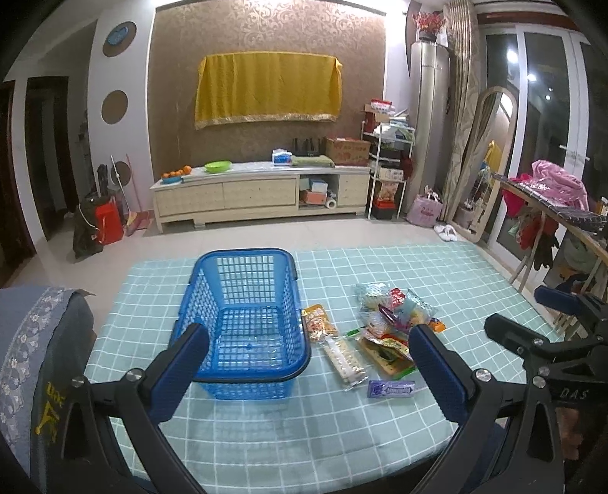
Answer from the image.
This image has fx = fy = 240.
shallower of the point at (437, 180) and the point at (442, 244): the point at (442, 244)
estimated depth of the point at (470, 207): 2.03 m
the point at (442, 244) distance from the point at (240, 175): 1.36 m
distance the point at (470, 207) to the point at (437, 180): 0.56 m
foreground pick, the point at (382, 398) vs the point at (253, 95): the point at (382, 398)
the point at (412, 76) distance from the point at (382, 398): 2.32 m
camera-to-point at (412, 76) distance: 1.53 m
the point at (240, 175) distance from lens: 1.58 m
